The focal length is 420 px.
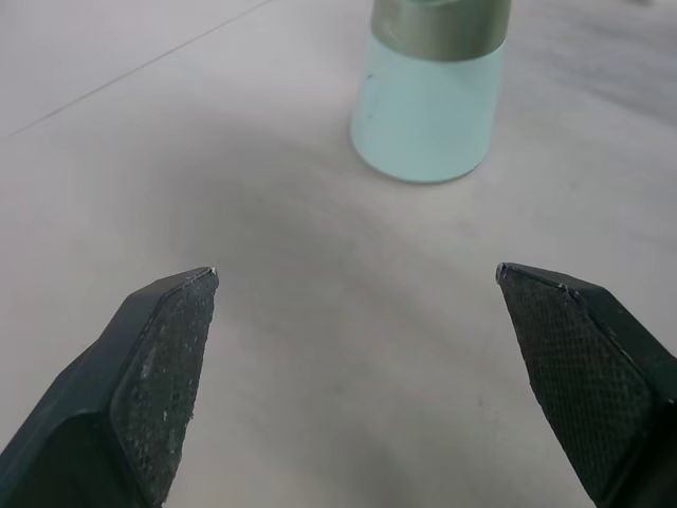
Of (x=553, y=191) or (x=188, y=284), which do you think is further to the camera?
(x=553, y=191)

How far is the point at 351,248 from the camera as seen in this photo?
19.9 cm

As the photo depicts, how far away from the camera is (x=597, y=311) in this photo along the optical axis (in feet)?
0.23

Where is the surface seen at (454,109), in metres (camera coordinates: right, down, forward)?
(0.055, -0.070, 0.198)

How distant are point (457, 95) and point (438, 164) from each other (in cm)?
3.7

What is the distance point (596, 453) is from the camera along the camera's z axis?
0.222ft

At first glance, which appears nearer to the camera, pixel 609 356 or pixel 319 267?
pixel 609 356

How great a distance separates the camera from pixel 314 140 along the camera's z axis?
0.798 feet

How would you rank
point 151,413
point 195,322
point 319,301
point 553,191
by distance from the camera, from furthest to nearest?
point 553,191
point 319,301
point 195,322
point 151,413

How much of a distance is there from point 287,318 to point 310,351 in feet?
0.06

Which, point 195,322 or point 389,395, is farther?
point 389,395

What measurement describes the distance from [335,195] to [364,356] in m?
0.09

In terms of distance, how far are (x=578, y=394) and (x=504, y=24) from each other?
0.570 feet

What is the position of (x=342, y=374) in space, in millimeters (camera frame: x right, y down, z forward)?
(1, 46, 159)

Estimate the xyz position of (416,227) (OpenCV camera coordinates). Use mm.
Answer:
(38, -14, 207)

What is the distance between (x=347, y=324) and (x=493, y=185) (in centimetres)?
11.7

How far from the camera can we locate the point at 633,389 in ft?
0.20

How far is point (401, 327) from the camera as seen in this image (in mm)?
171

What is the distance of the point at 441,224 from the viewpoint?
0.21m

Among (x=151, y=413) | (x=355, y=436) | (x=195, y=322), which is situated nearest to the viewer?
(x=151, y=413)

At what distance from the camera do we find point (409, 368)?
0.519 ft

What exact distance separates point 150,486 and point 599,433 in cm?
7.3

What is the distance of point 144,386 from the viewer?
0.06 metres
